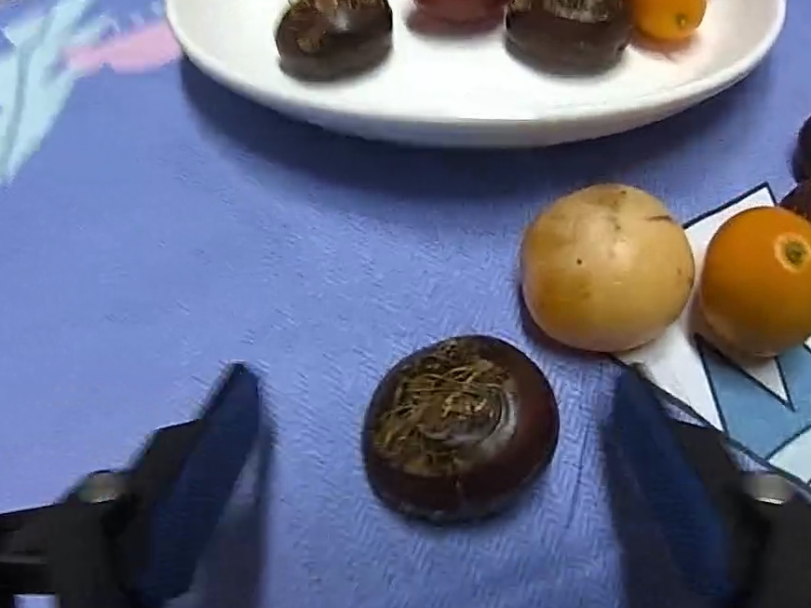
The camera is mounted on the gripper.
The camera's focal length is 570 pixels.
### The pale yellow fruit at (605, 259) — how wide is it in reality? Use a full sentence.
The physical width of the pale yellow fruit at (605, 259) comes out to 4.0 cm.

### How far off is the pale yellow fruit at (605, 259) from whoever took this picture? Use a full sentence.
Looking through the camera, the pale yellow fruit at (605, 259) is about 11.8 cm away.

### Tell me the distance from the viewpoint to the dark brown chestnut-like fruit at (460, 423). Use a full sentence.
Measured from the camera, the dark brown chestnut-like fruit at (460, 423) is 10.6 cm away.

